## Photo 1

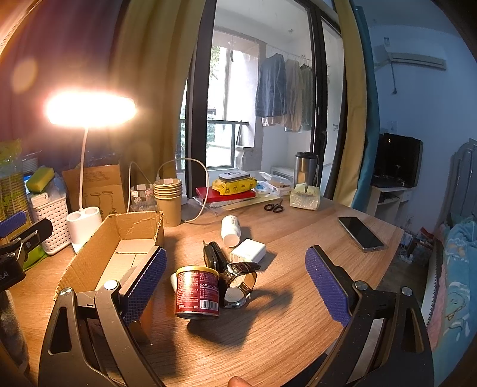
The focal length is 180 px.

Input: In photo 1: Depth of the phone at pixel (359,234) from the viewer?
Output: It's about 0.383 m away.
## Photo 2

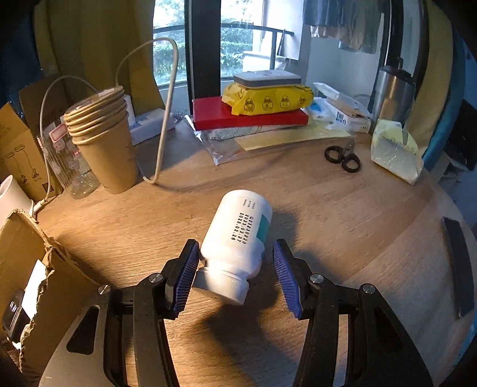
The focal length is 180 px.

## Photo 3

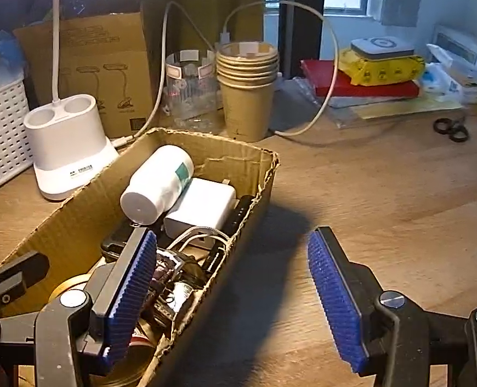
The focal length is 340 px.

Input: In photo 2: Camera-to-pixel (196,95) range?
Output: Maybe 0.382 m.
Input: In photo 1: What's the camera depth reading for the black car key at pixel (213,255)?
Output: Close to 0.292 m.
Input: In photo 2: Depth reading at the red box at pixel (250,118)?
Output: It's 0.247 m away.
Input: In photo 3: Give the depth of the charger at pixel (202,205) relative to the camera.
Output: Estimated at 0.294 m.
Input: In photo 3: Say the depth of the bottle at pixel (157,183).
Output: Depth: 0.268 m.
